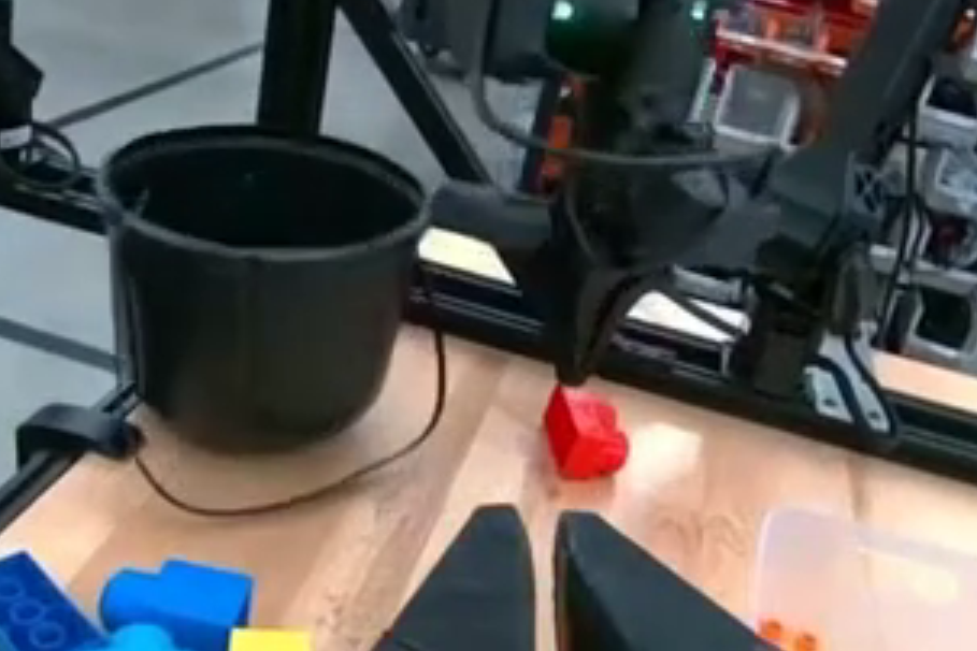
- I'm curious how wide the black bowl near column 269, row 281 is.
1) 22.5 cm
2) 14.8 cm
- 2
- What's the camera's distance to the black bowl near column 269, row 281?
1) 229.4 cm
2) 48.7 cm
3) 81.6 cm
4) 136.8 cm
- 2
